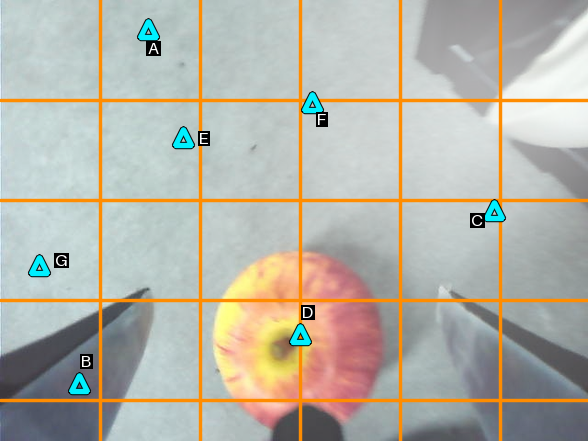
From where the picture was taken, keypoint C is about 206 millimetres away.
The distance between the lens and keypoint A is 251 millimetres.
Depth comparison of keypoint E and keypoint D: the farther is keypoint E.
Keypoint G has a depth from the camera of 239 millimetres.
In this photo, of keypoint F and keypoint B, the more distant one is keypoint F.
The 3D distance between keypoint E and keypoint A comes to 74 millimetres.
